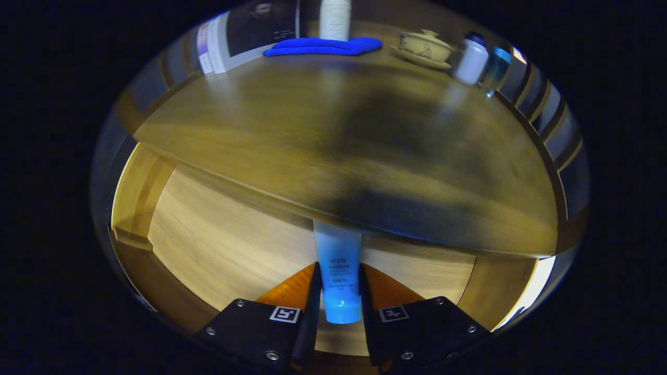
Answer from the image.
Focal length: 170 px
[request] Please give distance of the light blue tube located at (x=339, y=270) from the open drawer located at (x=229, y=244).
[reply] The distance is about 133mm.
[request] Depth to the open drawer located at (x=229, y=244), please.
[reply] 161mm or so.
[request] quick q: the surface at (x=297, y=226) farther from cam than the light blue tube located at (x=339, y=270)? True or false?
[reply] True
